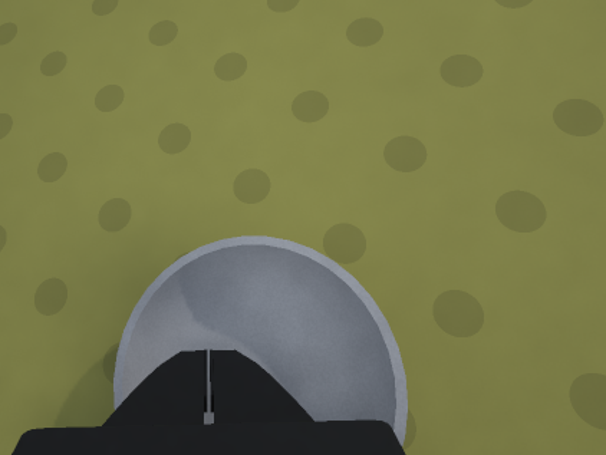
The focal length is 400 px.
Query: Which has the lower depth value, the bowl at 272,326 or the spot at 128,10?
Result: That's the bowl at 272,326.
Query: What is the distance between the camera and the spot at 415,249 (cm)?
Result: Somewhere near 15.6 centimetres.
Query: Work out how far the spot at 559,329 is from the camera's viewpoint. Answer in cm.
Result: 14.9 centimetres, roughly.
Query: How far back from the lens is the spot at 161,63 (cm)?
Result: The spot at 161,63 sits about 18.2 centimetres away.
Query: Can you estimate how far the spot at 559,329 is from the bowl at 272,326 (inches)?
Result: They're about 3.6 inches apart.
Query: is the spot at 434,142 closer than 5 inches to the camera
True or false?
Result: False
